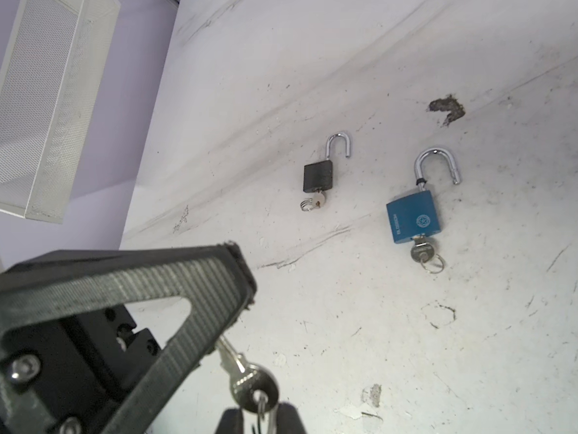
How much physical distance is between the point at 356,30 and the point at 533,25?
0.165 meters

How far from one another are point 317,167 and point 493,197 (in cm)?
16.2

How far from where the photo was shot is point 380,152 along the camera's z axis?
34.2 cm

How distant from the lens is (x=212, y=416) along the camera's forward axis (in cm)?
38.3

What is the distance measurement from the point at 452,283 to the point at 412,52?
213 millimetres

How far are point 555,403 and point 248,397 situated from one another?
0.241 m

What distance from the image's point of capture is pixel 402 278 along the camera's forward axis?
11.87 inches

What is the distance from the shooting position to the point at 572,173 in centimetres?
25.6

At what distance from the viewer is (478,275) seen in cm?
27.1

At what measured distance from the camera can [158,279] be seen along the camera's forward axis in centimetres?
8.2

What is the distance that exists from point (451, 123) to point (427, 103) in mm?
31

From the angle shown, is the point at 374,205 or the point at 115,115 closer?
the point at 374,205

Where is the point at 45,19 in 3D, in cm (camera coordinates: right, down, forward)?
(-37.3, -28.1, 48.2)

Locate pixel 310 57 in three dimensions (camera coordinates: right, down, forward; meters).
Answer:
(0.024, -0.184, 0.425)

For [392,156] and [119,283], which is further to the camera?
[392,156]

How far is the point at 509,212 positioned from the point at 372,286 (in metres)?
0.118

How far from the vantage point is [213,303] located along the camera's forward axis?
8.4cm

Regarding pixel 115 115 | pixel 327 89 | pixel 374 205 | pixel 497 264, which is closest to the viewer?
pixel 497 264

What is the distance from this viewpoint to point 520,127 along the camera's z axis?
0.922ft

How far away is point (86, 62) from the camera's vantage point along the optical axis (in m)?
0.444

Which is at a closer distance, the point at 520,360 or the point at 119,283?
the point at 119,283

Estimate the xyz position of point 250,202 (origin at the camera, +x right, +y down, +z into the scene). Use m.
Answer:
(-0.053, -0.017, 0.428)

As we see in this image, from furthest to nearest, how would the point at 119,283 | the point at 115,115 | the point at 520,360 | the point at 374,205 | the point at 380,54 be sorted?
the point at 115,115
the point at 380,54
the point at 374,205
the point at 520,360
the point at 119,283
